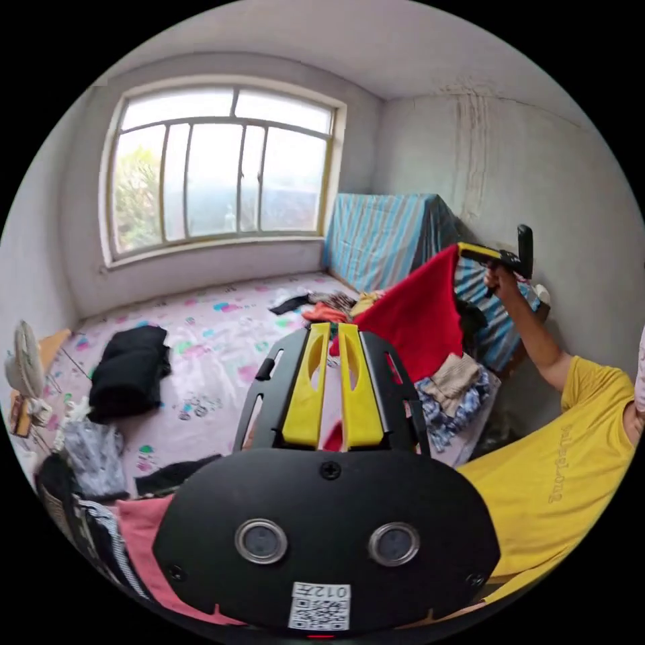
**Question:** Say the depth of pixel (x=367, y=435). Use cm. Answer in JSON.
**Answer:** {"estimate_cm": 6.4}

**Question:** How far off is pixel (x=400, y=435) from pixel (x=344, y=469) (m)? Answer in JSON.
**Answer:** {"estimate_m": 0.028}

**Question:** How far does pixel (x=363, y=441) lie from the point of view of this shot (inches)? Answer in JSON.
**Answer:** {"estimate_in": 2.4}

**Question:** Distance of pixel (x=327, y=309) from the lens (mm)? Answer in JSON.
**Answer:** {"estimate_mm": 1299}

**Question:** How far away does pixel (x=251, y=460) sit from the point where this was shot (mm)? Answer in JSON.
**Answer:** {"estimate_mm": 48}

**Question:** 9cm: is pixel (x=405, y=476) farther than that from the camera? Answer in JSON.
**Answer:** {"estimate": false}

